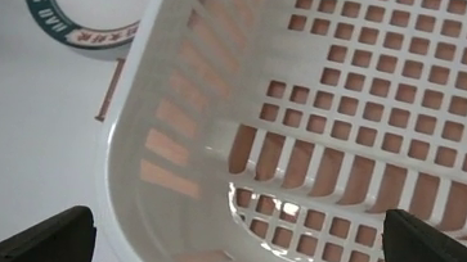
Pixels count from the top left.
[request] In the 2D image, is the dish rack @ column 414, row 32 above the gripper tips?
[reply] Yes.
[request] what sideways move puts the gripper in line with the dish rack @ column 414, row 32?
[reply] 14.0 cm to the right.
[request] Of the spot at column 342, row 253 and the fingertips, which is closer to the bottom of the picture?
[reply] The spot at column 342, row 253.
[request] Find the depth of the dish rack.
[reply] 43.0 cm.
